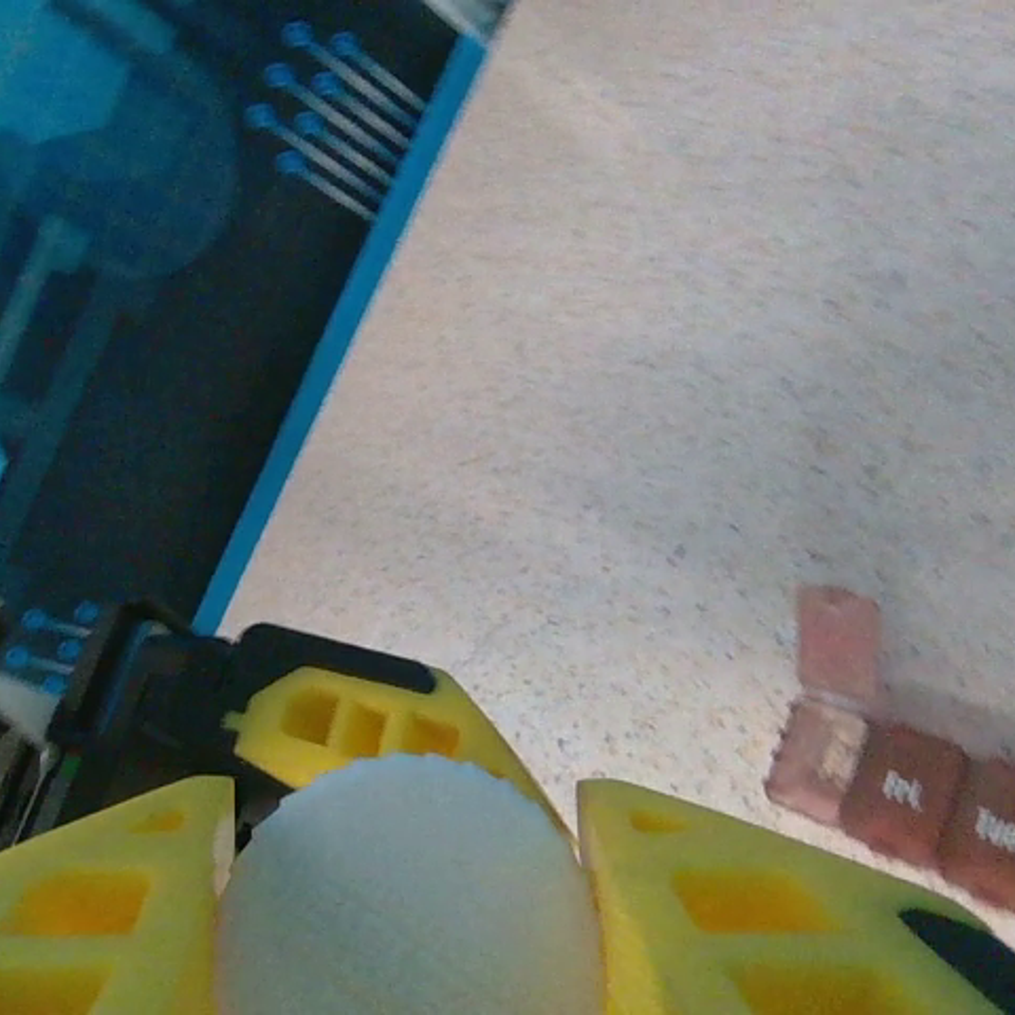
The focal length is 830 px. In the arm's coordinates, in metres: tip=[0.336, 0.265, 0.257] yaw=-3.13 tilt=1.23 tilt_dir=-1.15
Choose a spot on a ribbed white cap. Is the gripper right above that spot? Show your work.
Ribbed white cap: at (407, 891)
Where the gripper would land: (410, 823)
Error right in the picture ≈ 0.012 m
Error up in the picture ≈ -0.010 m
Picture right, in the arm's axes = (cos(yaw), sin(yaw)) = (cos(-3.13), sin(-3.13)) = (-1.000, -0.012)
Picture up, in the arm's axes = (-sin(yaw), cos(yaw)) = (0.012, -1.000)
Move = error right * picture right + error up * picture up = 0.012 * (-1.000, -0.012) + (-0.010) * (0.012, -1.000) = (-0.012, 0.010) m
New position = tip + move = (0.336, 0.265) + (-0.012, 0.010) = (0.324, 0.275) m
Distance to move = sqrt((-0.012)^2 + 0.010^2) = 0.016 m
Lined up (within 0.02 m)? 0.016 < 0.02, so yes
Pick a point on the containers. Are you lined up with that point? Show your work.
Containers: at (935, 794)
Where the gripper would land: (410, 823)
Error right in the picture ≈ -0.012 m, after correcting for the viewing angle (in raw pixels, the point is right of the landing spot)
Error up in the picture ≈ 0.043 m
Picture right, in the arm's axes = (cos(yaw), sin(yaw)) = (cos(-3.13), sin(-3.13)) = (-1.000, -0.012)
Picture up, in the arm's axes = (-sin(yaw), cos(yaw)) = (0.012, -1.000)
Move = error right * picture right + error up * picture up = -0.012 * (-1.000, -0.012) + 0.043 * (0.012, -1.000) = (0.013, -0.043) m
New position = tip + move = (0.336, 0.265) + (0.013, -0.043) = (0.349, 0.222) m
Distance to move = sqrt(0.013^2 + (-0.043)^2) = 0.045 m
Lined up (within 0.02 m)? 0.045 >= 0.02, so no
